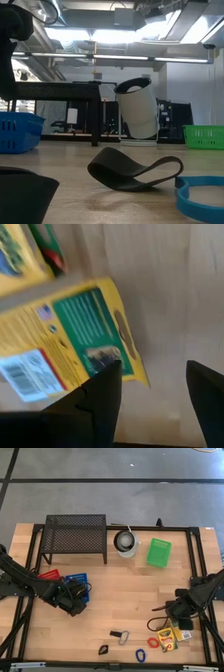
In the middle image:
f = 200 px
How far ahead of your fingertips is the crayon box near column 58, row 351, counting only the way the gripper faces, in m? roughly 0.025 m
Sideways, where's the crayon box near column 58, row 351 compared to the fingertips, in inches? 2.5 in left
